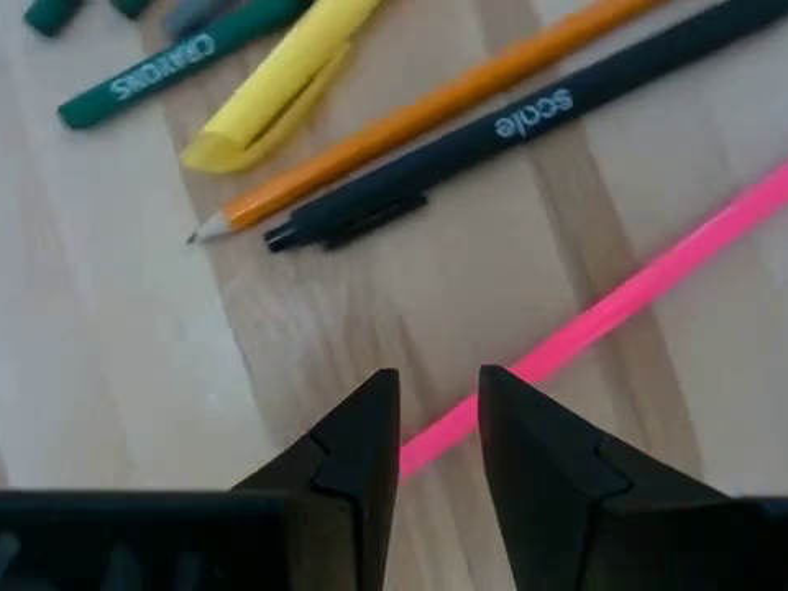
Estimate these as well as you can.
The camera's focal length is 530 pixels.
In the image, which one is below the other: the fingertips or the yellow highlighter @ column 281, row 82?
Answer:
the fingertips
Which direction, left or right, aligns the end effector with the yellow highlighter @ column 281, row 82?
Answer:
left
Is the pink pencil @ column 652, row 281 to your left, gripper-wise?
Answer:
nope
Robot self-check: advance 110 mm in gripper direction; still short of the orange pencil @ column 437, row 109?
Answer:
nope
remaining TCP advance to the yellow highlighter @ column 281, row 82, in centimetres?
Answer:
5.1 cm
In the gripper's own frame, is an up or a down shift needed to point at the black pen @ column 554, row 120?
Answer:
up
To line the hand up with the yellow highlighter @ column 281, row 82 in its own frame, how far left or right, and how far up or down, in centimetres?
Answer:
left by 3.9 cm and up by 6.2 cm
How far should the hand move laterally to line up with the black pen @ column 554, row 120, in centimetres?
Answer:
right by 2.9 cm
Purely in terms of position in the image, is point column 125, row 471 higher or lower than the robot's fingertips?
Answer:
lower
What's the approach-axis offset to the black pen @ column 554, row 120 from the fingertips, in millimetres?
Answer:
38 mm
